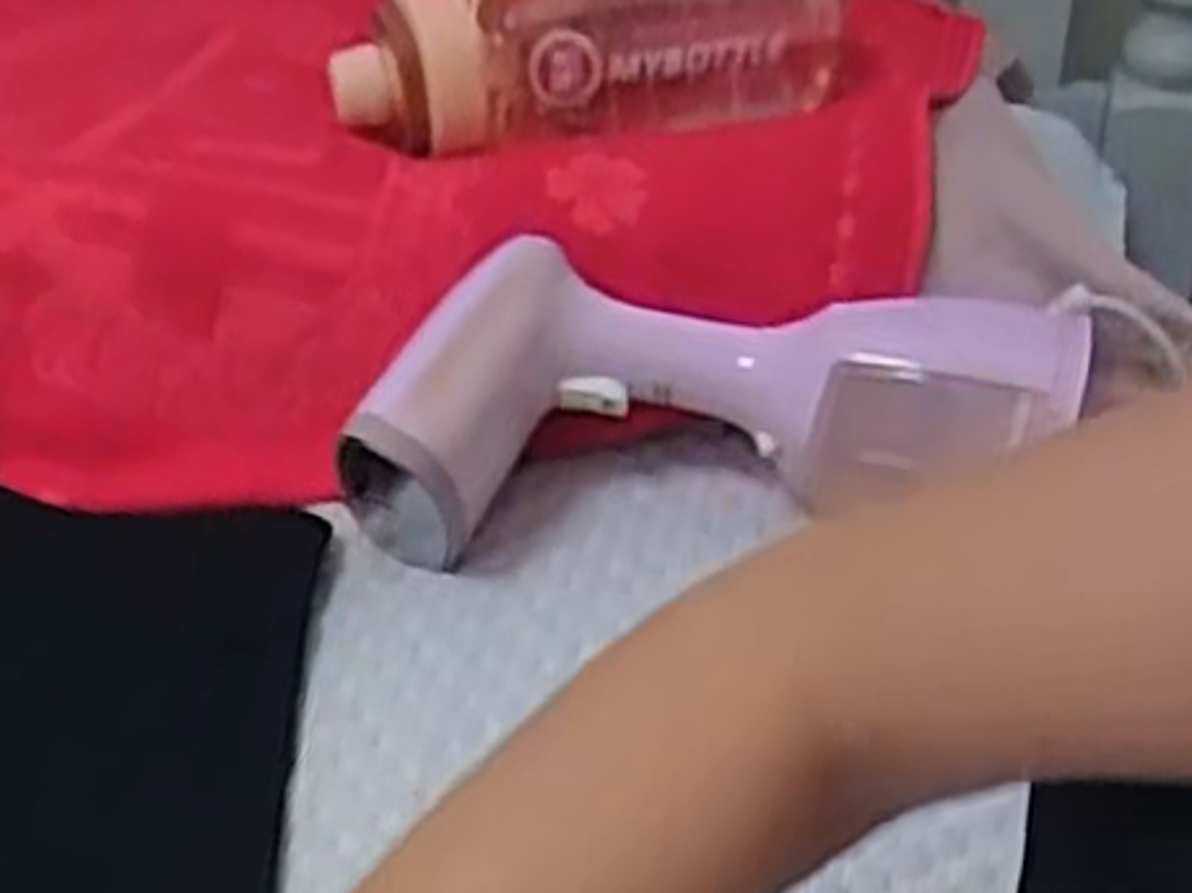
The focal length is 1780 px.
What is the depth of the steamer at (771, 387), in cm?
71.5
